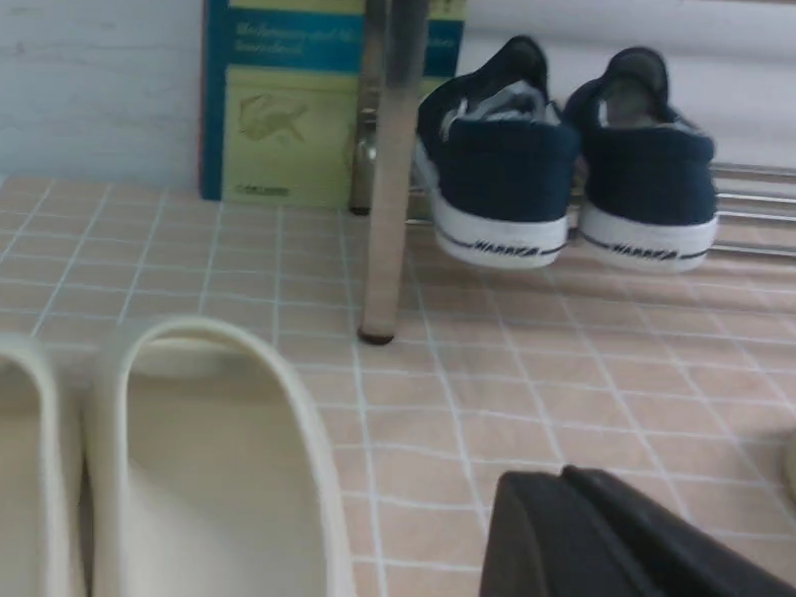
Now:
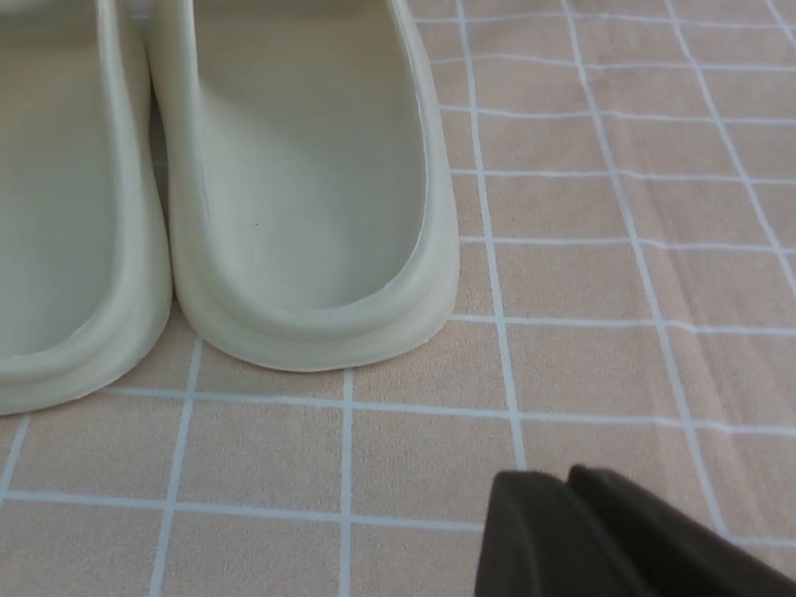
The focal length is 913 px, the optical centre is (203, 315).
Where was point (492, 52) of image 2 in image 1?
[389, 440]
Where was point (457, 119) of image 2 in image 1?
[359, 504]
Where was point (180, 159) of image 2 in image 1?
[107, 546]
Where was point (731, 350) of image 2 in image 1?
out of view
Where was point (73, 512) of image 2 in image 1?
out of view
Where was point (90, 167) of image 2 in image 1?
[23, 545]
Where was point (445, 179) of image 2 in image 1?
[345, 579]
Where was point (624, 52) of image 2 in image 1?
[502, 448]
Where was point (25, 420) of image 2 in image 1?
out of view
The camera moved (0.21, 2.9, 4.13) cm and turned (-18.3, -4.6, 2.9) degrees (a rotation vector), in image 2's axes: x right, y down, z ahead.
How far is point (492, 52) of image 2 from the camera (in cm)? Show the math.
Match in image 1: (389, 440)
Lens distortion: small
Without the rotation = (389, 440) rotated by (18.3, 4.6, -2.9) degrees = (468, 133)
Parallax in y = 133 - 52 = 81 px
Pixels from centre = 133 - 315 = -182 px
Depth = (focal length * move down - pixels from centre * move ahead) / parallax = (913 * 2.9 - (-182) * 4.13) / 81 = (2647.7 - (-751.66)) / 81 = 3399.36 / 81 = 42.0 cm
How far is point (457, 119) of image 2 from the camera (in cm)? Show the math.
Match in image 1: (359, 504)
Lens distortion: small
Without the rotation = (359, 504) rotated by (18.3, 4.6, -2.9) degrees = (436, 200)
Parallax in y = 200 - 119 = 81 px
Pixels from centre = 200 - 315 = -115 px
Depth = (focal length * move down - pixels from centre * move ahead) / parallax = (913 * 2.9 - (-115) * 4.13) / 81 = (2647.7 - (-474.95)) / 81 = 3122.65 / 81 = 38.6 cm
